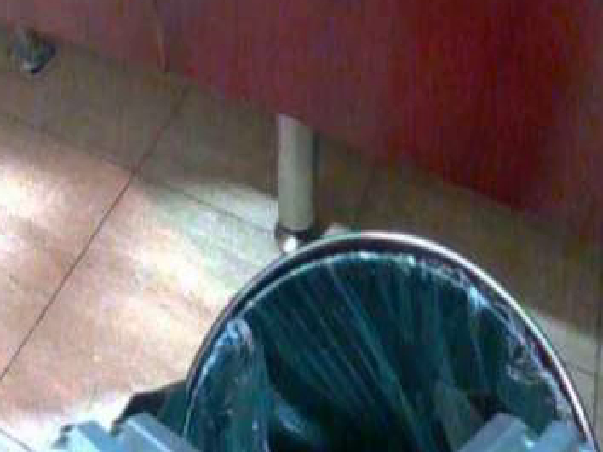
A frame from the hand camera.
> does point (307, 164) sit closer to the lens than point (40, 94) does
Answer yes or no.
yes
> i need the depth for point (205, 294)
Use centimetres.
66.4cm
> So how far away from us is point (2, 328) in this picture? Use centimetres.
64.0cm
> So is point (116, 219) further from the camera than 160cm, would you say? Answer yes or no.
no
